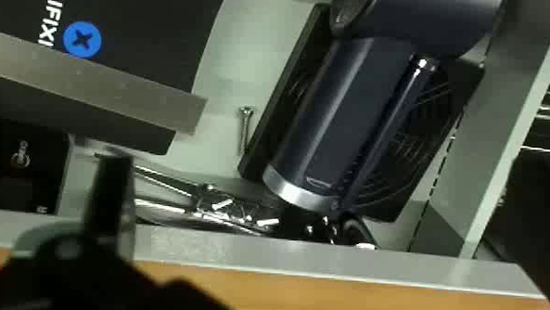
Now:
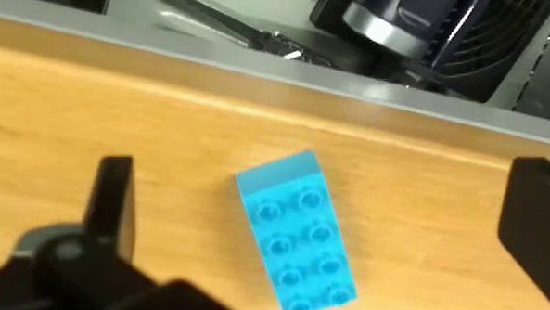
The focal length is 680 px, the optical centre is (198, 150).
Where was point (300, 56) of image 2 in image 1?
[231, 203]
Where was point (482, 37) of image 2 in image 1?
[382, 180]
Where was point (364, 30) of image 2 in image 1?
[279, 192]
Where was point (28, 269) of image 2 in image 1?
on the gripper
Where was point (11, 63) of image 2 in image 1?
out of view
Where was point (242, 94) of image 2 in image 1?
hidden
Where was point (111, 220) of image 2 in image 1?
on the gripper
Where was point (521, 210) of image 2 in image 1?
on the gripper
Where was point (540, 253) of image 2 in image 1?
on the gripper
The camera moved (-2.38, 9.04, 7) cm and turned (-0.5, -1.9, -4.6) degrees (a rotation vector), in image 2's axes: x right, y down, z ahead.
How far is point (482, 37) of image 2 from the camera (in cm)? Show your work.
Match in image 1: (382, 180)
Lens distortion: small
Without the rotation = (382, 180) rotated by (0.5, 1.9, 4.6) degrees = (404, 190)
Parallax in y = 190 - 37 = 153 px
Pixels from centre = 190 - 150 = 40 px
Depth = (focal length * move down - pixels from centre * move ahead) / parallax = (680 * 9.04 - 40 * 7) / 153 = (6147.2 - 280) / 153 = 5867.2 / 153 = 38.3 cm
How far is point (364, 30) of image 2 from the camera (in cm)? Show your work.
Match in image 1: (279, 192)
Lens distortion: small
Without the rotation = (279, 192) rotated by (0.5, 1.9, 4.6) degrees = (298, 194)
Parallax in y = 194 - 30 = 164 px
Pixels from centre = 194 - 150 = 44 px
Depth = (focal length * move down - pixels from centre * move ahead) / parallax = (680 * 9.04 - 44 * 7) / 164 = (6147.2 - 308) / 164 = 5839.2 / 164 = 35.6 cm
